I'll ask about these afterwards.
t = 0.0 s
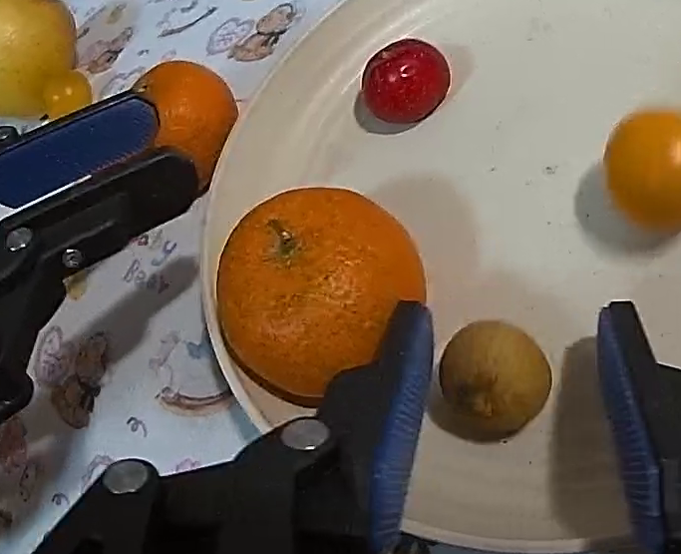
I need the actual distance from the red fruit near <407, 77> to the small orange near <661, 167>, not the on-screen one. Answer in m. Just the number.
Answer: 0.085
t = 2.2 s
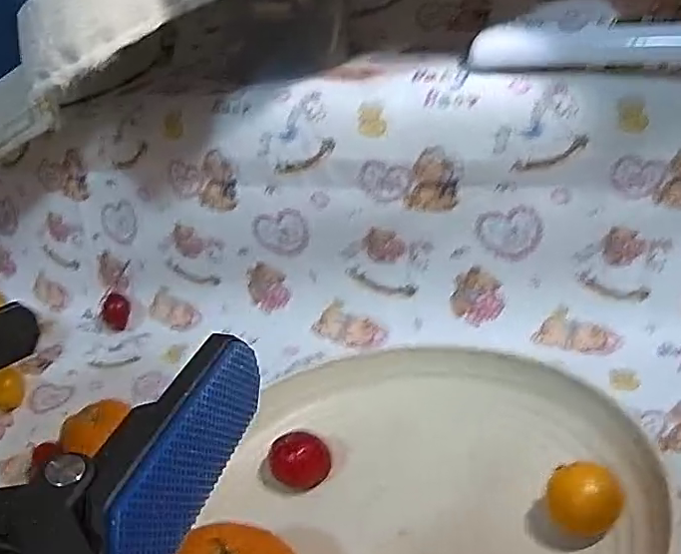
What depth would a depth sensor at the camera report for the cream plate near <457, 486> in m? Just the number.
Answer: 0.240
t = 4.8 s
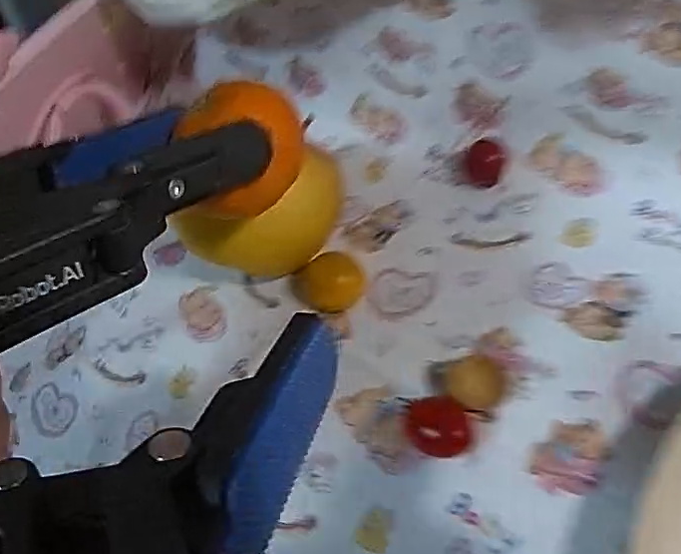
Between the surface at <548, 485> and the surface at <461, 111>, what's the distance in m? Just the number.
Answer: 0.212
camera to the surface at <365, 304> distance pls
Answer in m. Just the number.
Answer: 0.299
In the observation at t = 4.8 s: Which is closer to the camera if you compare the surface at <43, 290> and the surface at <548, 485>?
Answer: surface at <43, 290>
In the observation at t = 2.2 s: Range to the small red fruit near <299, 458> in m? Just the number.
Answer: 0.251
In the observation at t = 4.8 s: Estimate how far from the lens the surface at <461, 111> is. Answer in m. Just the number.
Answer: 0.332
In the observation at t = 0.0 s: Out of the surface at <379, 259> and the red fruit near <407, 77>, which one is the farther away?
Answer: red fruit near <407, 77>
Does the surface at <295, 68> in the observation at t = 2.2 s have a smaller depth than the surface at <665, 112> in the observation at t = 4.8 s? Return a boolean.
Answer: false
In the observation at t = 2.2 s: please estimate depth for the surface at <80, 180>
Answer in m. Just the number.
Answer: 0.410
